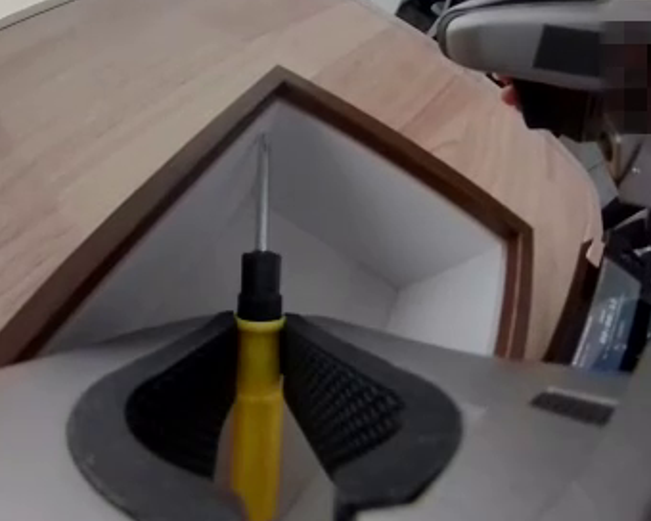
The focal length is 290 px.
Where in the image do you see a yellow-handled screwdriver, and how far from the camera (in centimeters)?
(253, 385), 12.2 centimeters

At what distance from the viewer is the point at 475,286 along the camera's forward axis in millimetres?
122

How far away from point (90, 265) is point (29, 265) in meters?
0.12

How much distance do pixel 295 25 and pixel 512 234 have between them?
313 millimetres

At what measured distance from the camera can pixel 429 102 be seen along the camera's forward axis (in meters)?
0.29

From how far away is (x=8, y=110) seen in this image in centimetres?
11.7

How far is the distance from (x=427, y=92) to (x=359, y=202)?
0.808 ft

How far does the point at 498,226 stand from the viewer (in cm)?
11.3

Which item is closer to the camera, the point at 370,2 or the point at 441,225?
the point at 441,225

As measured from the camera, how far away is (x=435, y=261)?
146 mm

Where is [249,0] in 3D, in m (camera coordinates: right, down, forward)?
(-0.079, -0.315, 0.252)

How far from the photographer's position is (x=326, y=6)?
30.0cm

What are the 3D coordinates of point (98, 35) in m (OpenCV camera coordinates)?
(-0.214, -0.208, 0.163)

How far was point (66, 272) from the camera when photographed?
0.05 m

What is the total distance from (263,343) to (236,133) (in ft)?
0.28

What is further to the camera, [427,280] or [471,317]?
[427,280]

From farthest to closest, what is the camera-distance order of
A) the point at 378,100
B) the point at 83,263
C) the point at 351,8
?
the point at 351,8 → the point at 378,100 → the point at 83,263

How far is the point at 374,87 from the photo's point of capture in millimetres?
262
